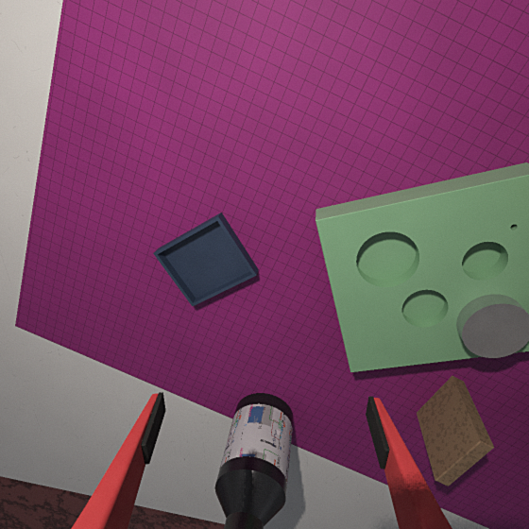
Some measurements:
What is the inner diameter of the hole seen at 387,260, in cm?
4.4

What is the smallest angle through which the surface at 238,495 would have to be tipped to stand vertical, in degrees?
35

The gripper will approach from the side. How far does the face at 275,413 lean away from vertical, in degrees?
0

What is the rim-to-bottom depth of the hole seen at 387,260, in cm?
1.2

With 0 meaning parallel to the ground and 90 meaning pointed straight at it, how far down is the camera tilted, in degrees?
64

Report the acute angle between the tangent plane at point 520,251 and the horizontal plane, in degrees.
0

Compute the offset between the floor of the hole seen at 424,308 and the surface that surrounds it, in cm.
1.0

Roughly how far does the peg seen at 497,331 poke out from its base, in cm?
1.3

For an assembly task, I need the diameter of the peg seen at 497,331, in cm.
4.7

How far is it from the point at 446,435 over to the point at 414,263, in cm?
14.9

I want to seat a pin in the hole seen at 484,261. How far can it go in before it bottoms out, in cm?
1.3

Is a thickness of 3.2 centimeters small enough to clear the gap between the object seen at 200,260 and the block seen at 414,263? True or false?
True.

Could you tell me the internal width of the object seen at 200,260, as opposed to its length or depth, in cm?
5.2

